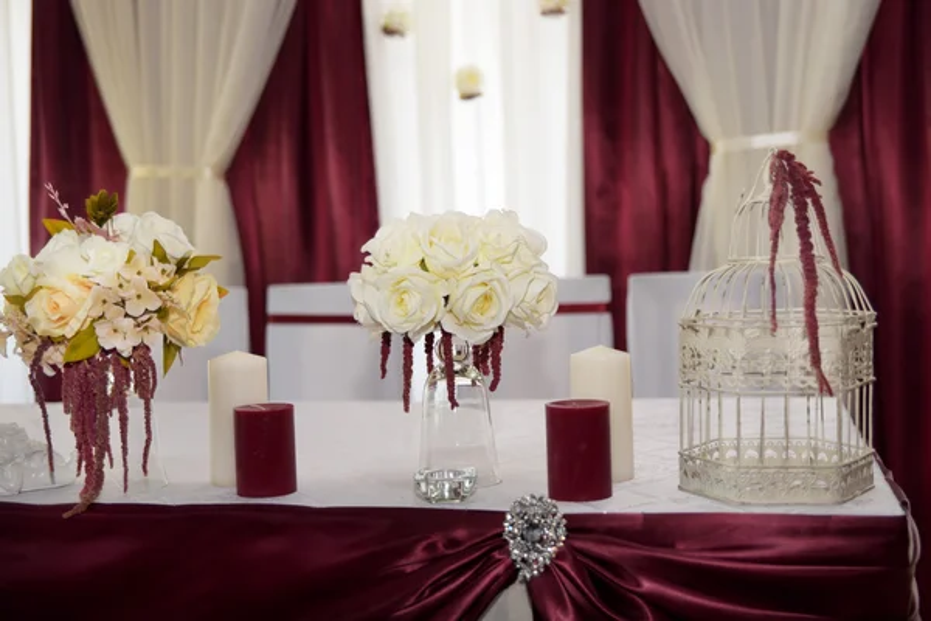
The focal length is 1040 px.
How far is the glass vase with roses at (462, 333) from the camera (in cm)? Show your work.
Opposite edges: (448, 212), (448, 475)
True size ≈ 28.9 cm
Apparent size = 475 - 212 = 263 px
Distance from the camera = focal length · true size / apparent size = 1040 · 28.9 / 263 = 114.3 cm
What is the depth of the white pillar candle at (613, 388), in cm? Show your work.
Opposite edges: (609, 347), (612, 481)
True size ≈ 16.5 cm
Apparent size = √((612 - 609)² + (481 - 347)²) = 134 px
Distance from the camera = focal length · true size / apparent size = 1040 · 16.5 / 134 = 128.1 cm
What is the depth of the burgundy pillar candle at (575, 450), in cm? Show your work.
Opposite edges: (577, 398), (580, 501)
True size ≈ 11.3 cm
Apparent size = √((580 - 577)² + (501 - 398)²) = 103 px
Distance from the camera = focal length · true size / apparent size = 1040 · 11.3 / 103 = 114.1 cm
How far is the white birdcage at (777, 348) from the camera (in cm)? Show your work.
Opposite edges: (781, 149), (781, 504)
True size ≈ 38.7 cm
Apparent size = 504 - 149 = 355 px
Distance from the camera = focal length · true size / apparent size = 1040 · 38.7 / 355 = 113.4 cm
